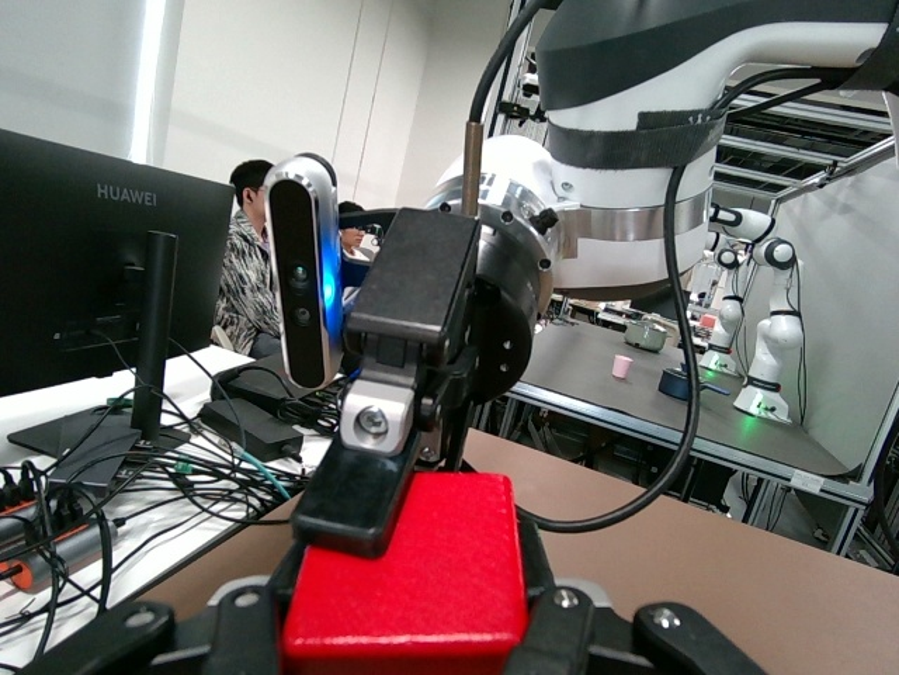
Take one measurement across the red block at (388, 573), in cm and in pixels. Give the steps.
Actual size ≈ 4.9 cm
Endpoints: (299, 573), (521, 573)
Size in the image = 521 − 299 = 222 px
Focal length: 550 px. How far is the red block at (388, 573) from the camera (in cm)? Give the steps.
Depth = focal length × actual size ÷ size in the image = 550 × 4.9 ÷ 222 = 12.1 cm
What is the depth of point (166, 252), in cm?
77.6
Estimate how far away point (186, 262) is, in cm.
91.9
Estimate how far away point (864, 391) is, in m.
1.845
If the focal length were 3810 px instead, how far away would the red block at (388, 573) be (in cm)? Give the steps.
Depth = focal length × actual size ÷ size in the image = 3810 × 4.9 ÷ 222 = 84.1 cm
